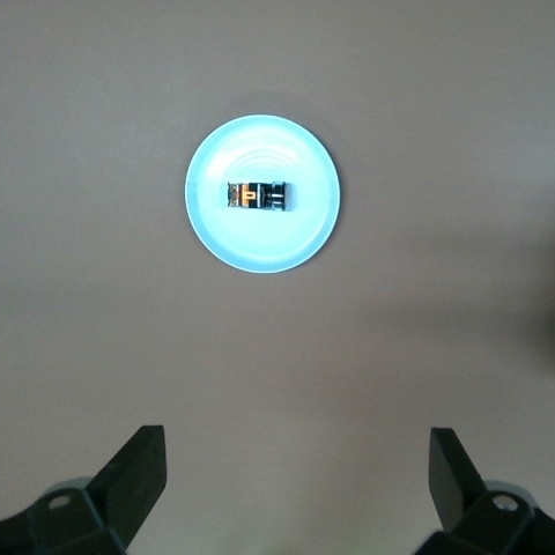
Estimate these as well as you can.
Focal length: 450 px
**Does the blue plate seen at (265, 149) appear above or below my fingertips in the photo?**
above

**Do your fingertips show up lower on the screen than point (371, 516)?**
no

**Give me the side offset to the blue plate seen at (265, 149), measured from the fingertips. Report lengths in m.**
0.063 m left

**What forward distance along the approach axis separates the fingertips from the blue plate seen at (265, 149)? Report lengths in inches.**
15.2 in

